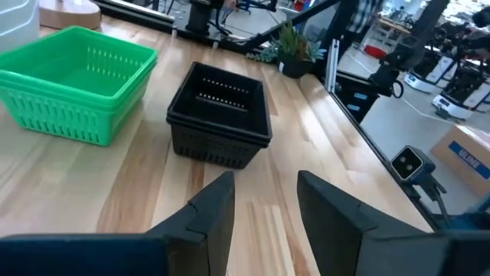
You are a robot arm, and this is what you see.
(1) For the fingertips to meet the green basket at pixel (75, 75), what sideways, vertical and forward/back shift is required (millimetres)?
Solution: left by 257 mm, up by 22 mm, forward by 265 mm
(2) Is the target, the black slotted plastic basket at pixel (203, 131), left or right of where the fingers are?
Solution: left
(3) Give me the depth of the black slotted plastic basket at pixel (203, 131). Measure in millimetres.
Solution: 273 mm
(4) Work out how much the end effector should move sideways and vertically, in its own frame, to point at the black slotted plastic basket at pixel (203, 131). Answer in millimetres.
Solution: left by 59 mm, down by 29 mm
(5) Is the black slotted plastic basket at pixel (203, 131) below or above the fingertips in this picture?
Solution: above
